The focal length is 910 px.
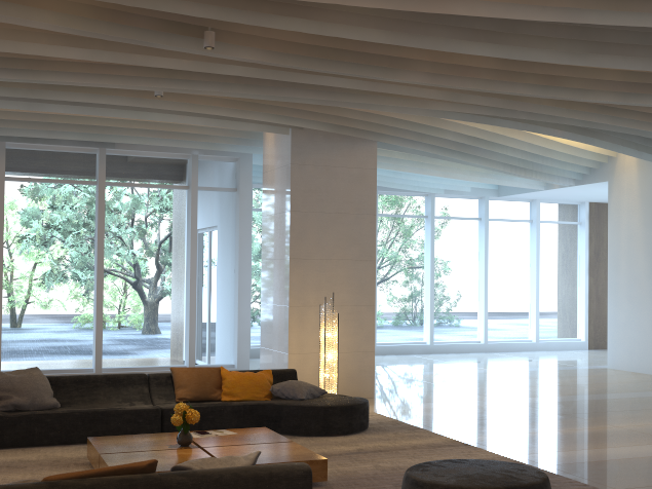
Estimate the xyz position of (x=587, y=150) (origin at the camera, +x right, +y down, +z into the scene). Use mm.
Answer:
(4738, -1700, 16303)

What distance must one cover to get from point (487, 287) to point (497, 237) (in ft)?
4.00

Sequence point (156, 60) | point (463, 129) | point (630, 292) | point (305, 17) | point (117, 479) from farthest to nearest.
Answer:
point (630, 292) > point (463, 129) > point (156, 60) > point (305, 17) > point (117, 479)

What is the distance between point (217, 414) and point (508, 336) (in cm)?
1268

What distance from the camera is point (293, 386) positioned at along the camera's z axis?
9781 millimetres

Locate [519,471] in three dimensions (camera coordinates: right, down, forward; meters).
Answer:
(1.27, 1.49, 5.92)

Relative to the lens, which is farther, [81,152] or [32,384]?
[81,152]

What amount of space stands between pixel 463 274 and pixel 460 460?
46.9ft

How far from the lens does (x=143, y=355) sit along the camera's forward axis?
45.7ft

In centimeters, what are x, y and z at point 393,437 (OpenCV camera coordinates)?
(69, 196, 922)

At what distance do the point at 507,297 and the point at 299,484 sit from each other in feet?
53.8

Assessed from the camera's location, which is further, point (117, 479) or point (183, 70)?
point (183, 70)

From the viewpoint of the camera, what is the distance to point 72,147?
13.6 metres

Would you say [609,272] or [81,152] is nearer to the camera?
[81,152]

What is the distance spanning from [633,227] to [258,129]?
7885 mm

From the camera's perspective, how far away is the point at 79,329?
13616 mm

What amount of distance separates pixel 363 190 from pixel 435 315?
823 cm

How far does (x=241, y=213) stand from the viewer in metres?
14.3

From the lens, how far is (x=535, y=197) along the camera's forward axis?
2049 centimetres

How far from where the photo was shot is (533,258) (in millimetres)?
20920

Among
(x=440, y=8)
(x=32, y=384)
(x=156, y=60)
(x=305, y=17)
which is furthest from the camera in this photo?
(x=32, y=384)

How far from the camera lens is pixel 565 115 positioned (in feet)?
34.0

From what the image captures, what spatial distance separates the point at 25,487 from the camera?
453 centimetres
